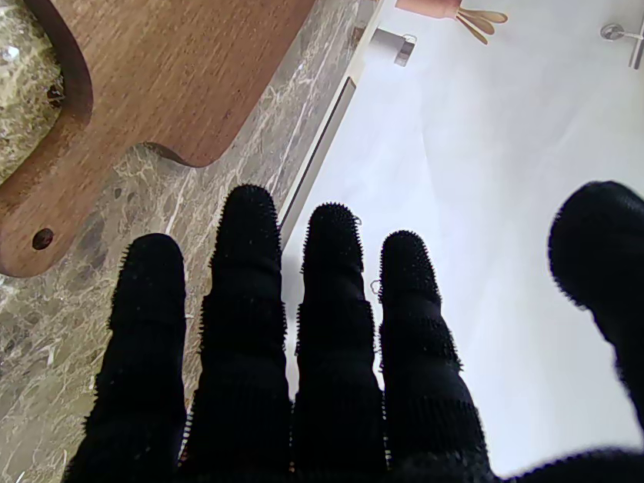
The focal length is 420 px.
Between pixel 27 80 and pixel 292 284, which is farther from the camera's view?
pixel 292 284

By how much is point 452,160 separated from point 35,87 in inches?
21.36

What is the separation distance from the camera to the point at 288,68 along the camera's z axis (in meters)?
0.39

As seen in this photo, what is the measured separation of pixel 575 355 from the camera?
528mm

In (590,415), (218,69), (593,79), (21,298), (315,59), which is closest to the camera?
(21,298)

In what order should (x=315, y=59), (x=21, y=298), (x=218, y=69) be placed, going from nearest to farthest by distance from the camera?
(x=21, y=298), (x=218, y=69), (x=315, y=59)

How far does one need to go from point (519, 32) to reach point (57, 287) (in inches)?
27.45

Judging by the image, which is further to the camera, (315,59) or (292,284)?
(292,284)

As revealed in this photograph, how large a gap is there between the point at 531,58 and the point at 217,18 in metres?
0.56

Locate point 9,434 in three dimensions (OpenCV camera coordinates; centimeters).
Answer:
(-17.0, 10.5, 23.8)

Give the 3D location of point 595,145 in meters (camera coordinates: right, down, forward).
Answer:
(0.388, -0.136, 0.569)

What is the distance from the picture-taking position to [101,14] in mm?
170

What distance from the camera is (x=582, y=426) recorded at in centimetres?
50.7

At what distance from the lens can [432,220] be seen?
0.60 metres

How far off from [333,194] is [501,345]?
1.039 feet

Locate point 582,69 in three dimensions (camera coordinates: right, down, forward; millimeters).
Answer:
(387, -255, 594)

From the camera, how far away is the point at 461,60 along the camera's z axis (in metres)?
0.64

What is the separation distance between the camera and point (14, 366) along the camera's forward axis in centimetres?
22.2

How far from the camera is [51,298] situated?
0.23 m

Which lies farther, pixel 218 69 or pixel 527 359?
pixel 527 359

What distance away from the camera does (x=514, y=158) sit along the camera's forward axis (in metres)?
0.59

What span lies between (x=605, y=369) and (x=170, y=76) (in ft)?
1.92

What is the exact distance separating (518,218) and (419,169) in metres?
0.16
